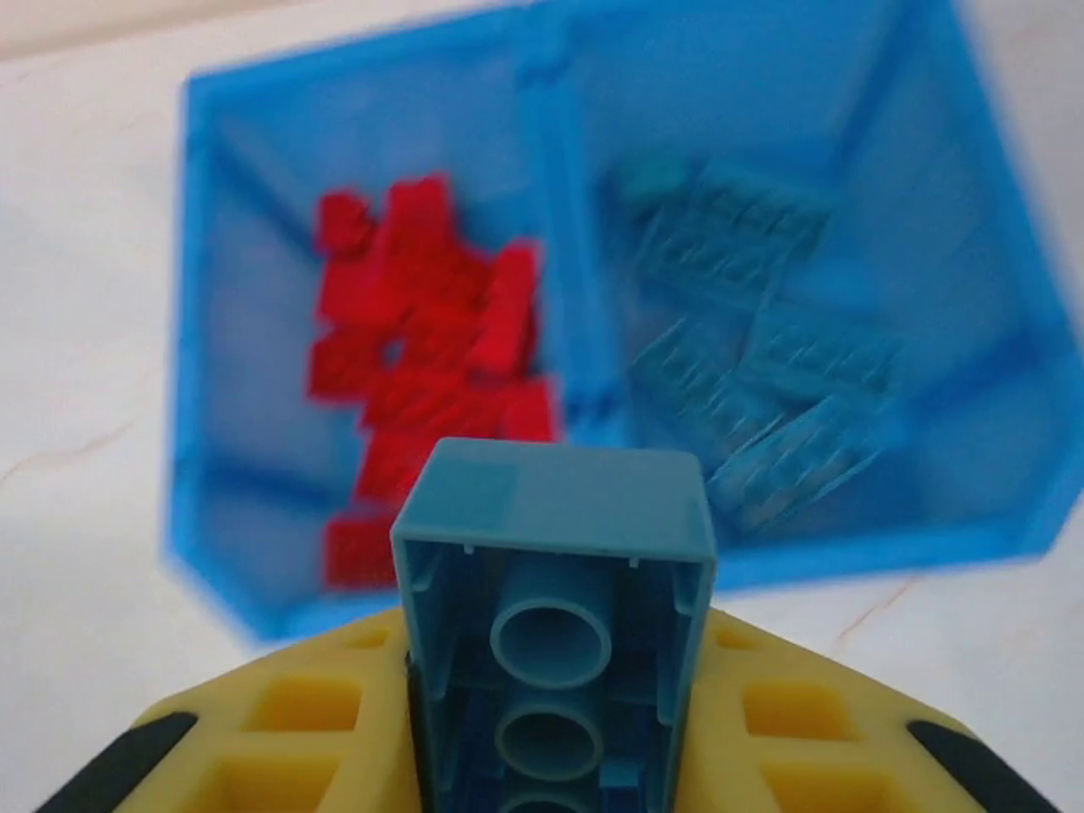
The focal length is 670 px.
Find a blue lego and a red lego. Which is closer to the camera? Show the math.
Blue lego: pixel (554, 566), depth: about 7.0 cm
Red lego: pixel (359, 563), depth: about 30.5 cm
Depths: 7.0 < 30.5
Answer: blue lego
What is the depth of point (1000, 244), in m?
0.22
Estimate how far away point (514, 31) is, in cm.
26.2
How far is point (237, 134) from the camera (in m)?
0.29
